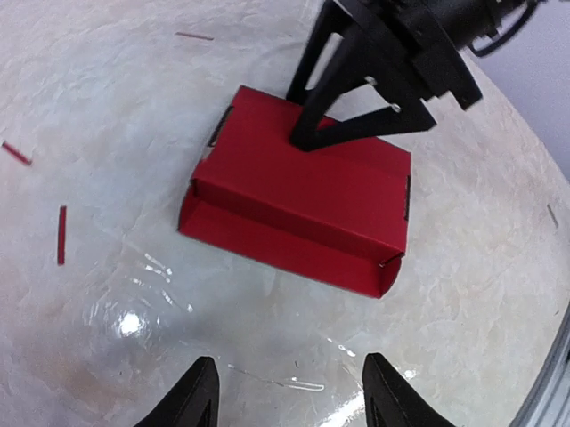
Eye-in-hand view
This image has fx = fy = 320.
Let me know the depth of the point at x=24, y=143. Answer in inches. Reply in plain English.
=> The point at x=24, y=143 sits about 6.4 inches away.
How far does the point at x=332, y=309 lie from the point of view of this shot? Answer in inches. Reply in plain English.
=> Roughly 6.8 inches from the viewpoint.
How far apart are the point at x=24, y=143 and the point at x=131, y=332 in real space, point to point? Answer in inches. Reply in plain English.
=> It comes to 6.0 inches.
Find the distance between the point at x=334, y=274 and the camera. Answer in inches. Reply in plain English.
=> Its depth is about 7.0 inches.
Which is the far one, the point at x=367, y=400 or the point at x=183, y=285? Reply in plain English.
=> Looks like the point at x=183, y=285.
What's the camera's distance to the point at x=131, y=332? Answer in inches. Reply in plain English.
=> I'd say 5.5 inches.
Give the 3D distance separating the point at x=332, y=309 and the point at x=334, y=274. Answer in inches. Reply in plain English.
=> They're about 0.8 inches apart.
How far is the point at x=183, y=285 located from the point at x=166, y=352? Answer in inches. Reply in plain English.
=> I'd say 1.5 inches.
